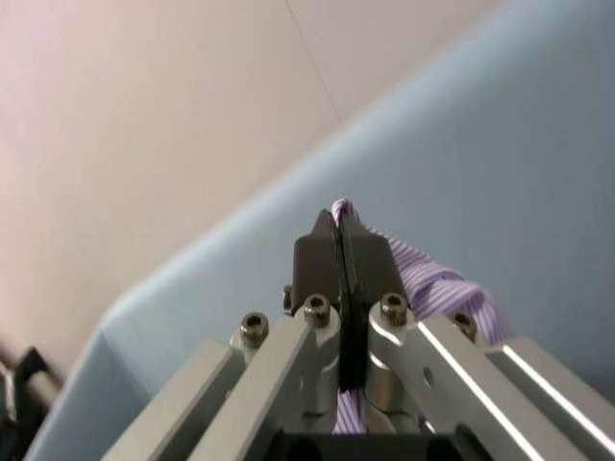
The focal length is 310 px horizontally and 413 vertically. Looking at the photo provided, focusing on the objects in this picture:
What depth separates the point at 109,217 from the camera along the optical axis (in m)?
1.063

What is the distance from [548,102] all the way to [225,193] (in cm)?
66.1

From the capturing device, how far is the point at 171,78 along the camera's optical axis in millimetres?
704

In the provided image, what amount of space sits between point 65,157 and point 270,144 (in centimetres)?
78.4

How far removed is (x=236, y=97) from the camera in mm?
673

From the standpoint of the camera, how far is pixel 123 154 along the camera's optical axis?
887 mm

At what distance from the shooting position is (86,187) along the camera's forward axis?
104.2 centimetres

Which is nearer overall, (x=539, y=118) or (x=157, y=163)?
(x=539, y=118)

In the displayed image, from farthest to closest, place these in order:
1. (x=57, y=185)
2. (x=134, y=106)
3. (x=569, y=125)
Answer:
(x=57, y=185)
(x=134, y=106)
(x=569, y=125)

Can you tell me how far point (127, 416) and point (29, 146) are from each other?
32.93 inches

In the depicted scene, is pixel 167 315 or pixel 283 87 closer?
pixel 283 87

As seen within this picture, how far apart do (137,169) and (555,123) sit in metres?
0.943

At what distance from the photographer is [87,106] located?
34.01 inches

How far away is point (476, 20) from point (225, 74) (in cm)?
46.8

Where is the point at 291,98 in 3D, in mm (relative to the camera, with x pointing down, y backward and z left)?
(-200, -624, 25)

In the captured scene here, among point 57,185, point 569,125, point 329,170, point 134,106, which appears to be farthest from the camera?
point 57,185

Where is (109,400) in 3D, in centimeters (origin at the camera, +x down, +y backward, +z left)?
(49.9, -120.5, 76.5)

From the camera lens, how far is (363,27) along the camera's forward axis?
20.04 inches

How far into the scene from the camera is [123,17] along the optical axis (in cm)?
68.7

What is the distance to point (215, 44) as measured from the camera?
2.070 ft

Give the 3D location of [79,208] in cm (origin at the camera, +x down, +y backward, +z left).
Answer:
(-6.1, -111.7, 81.5)

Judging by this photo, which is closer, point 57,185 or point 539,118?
point 539,118

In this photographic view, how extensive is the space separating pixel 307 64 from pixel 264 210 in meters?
0.226
